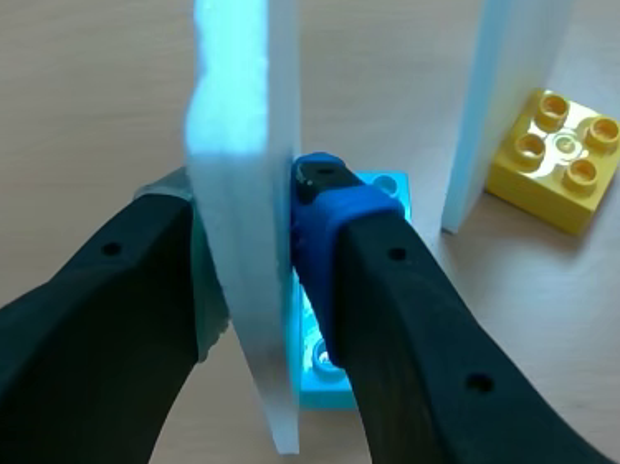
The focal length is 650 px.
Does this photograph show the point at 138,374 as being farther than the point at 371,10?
No

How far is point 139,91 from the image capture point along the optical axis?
9.87 inches

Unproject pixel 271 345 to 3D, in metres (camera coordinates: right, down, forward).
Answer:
(-0.006, 0.017, 0.102)

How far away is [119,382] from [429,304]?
42 mm

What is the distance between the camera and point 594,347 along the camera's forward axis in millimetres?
187

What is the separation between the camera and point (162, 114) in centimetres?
24.4

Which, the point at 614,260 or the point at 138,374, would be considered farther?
the point at 614,260

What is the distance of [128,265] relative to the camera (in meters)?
0.088

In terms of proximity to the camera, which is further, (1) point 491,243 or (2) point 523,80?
(1) point 491,243

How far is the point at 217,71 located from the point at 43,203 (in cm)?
18.7

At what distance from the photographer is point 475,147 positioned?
0.160 meters

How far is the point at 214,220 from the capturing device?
0.076 meters

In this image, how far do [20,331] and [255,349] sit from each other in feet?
0.129

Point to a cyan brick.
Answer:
(323,370)

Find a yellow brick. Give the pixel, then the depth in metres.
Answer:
(558, 159), 0.188 metres

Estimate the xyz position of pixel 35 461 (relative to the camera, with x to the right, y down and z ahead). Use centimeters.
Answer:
(-2.8, 2.3, 7.0)

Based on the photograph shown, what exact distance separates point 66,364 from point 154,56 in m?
0.204

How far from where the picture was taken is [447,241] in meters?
0.207

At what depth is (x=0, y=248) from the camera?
231mm
